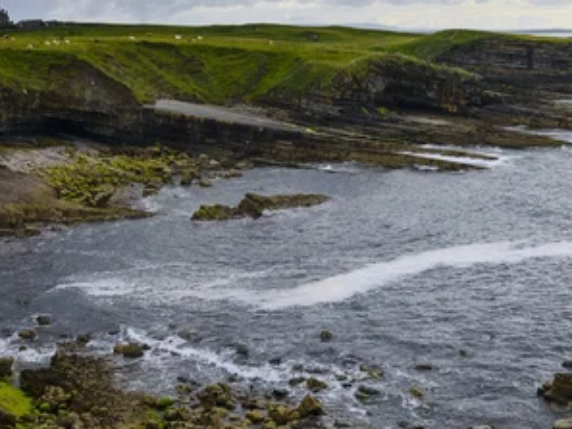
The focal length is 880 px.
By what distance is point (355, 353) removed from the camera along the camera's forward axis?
39.9m

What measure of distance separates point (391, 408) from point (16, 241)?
34983mm

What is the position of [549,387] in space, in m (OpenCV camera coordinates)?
(10.46, 6.90, 34.35)

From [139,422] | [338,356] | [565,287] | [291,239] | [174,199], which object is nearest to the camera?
[139,422]

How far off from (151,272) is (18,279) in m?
7.37

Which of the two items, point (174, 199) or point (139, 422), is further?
point (174, 199)

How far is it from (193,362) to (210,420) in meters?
6.85

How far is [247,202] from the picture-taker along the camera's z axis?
68393 mm

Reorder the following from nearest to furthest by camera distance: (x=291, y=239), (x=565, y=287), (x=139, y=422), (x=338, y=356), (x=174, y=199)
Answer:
(x=139, y=422)
(x=338, y=356)
(x=565, y=287)
(x=291, y=239)
(x=174, y=199)

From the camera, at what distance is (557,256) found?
53.9 metres

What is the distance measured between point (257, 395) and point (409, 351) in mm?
7873

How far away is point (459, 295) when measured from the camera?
47.8m

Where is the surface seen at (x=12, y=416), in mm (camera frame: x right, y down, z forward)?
(-9323, 6935, 31579)

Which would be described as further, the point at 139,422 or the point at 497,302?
the point at 497,302

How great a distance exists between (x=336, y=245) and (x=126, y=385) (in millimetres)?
24332

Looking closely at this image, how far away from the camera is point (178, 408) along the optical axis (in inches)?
1339

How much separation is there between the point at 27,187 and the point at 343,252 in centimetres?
2758

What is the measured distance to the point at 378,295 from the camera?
48081 mm

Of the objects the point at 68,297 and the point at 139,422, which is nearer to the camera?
the point at 139,422

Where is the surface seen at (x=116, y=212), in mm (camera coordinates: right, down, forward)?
(-12461, -159, 67058)

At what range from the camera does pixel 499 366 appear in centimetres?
3746

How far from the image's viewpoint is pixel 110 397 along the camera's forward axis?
35454 mm

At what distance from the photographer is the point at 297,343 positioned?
136 feet
